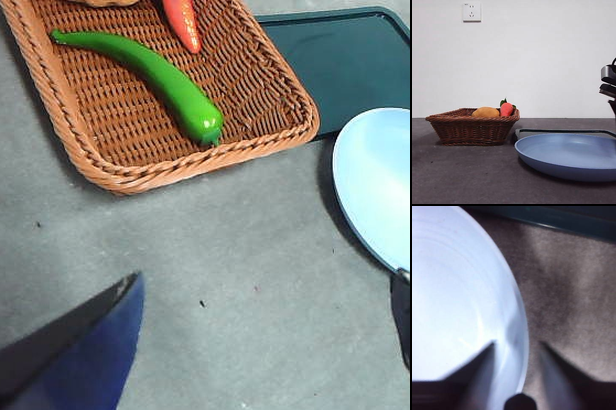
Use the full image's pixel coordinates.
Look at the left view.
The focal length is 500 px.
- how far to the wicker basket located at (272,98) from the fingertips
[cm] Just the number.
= 30
